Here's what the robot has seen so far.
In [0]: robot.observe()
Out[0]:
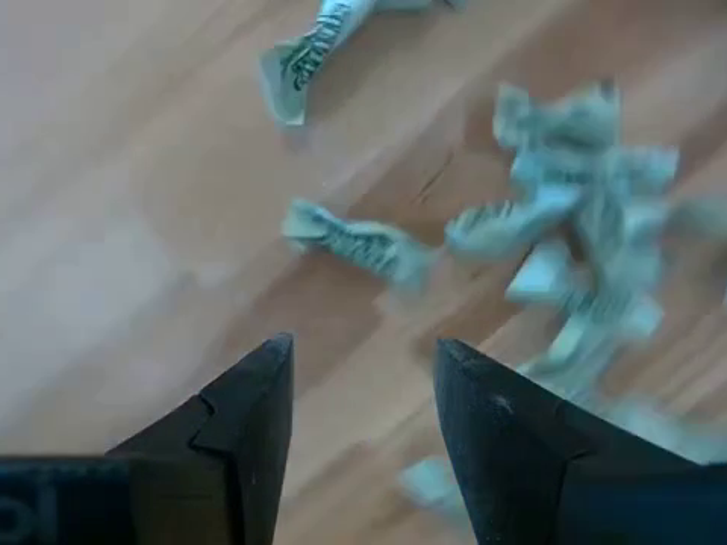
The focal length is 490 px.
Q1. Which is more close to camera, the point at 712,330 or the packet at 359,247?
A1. the packet at 359,247

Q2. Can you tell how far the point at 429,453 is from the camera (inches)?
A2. 8.5 inches

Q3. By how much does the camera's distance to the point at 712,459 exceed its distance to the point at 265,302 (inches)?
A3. 1.3 inches

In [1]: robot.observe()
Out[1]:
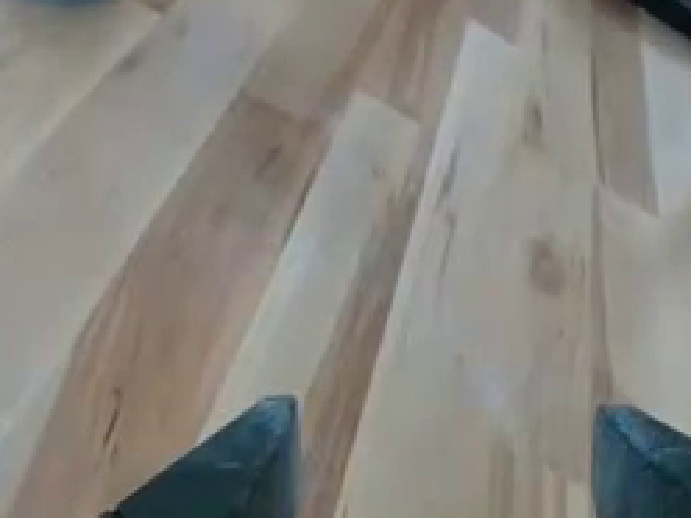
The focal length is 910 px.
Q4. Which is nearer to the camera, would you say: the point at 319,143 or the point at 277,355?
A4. the point at 277,355

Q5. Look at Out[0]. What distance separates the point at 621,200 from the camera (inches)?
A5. 7.9 inches

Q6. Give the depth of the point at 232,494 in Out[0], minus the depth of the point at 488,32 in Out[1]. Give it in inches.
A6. -18.8 inches

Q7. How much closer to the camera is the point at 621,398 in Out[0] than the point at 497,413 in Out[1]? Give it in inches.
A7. 3.6 inches

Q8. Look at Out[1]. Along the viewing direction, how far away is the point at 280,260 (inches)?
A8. 12.6 inches

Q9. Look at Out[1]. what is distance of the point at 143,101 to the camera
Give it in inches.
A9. 13.6 inches

